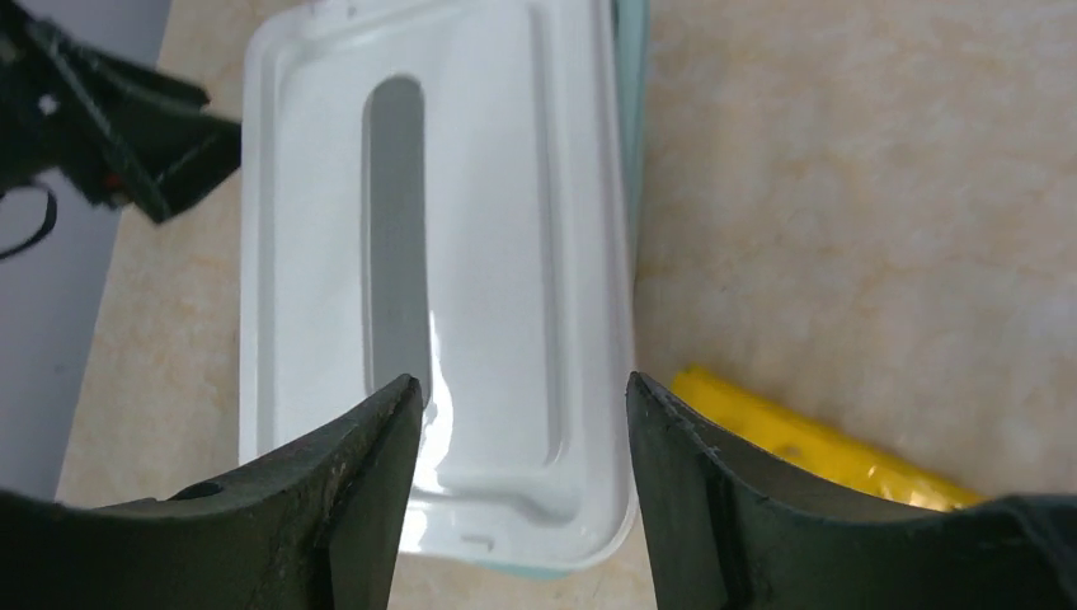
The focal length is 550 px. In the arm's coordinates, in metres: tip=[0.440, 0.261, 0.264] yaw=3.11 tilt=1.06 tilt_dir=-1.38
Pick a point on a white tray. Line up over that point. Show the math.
White tray: pixel (436, 244)
Going straight down, the gripper lands at: (600, 387)
Error right in the image ≈ -0.073 m
Error up in the image ≈ 0.065 m
Image right, in the arm's axes = (cos(yaw), sin(yaw)) = (cos(3.11), sin(3.11)) = (-1.000, 0.032)
Image up, in the arm's axes = (-sin(yaw), cos(yaw)) = (-0.032, -1.000)
Move = error right × image right + error up × image up = -0.073 × (-1.000, 0.032) + 0.065 × (-0.032, -1.000) = (0.071, -0.067) m
Target = tip + move = (0.440, 0.261) + (0.071, -0.067) = (0.511, 0.194) m
Length of the move = √(0.071² + (-0.067)²) = 0.098 m
Already lined up (within 0.02 m)? 0.098 ≥ 0.02, so no
